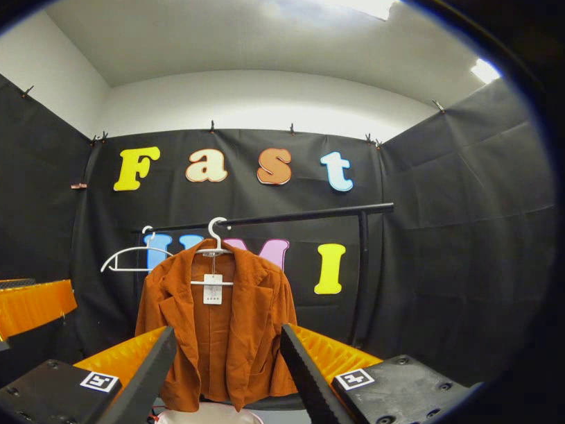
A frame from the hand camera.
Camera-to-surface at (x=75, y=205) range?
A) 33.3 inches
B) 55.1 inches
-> A
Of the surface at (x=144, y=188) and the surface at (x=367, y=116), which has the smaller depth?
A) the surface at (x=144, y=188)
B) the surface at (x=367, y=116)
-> A
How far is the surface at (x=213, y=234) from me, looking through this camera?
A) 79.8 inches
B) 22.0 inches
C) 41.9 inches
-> B
